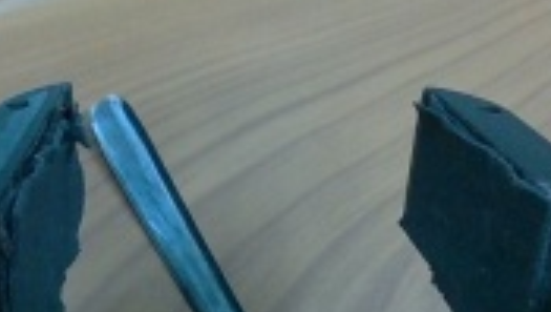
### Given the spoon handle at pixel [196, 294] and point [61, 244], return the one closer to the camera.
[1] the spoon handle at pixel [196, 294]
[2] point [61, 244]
2

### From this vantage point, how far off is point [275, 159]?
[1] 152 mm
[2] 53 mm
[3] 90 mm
1

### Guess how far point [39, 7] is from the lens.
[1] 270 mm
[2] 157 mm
2

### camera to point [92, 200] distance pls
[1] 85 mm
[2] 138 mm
2

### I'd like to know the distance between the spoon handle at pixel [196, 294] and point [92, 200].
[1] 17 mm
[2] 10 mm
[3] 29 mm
3

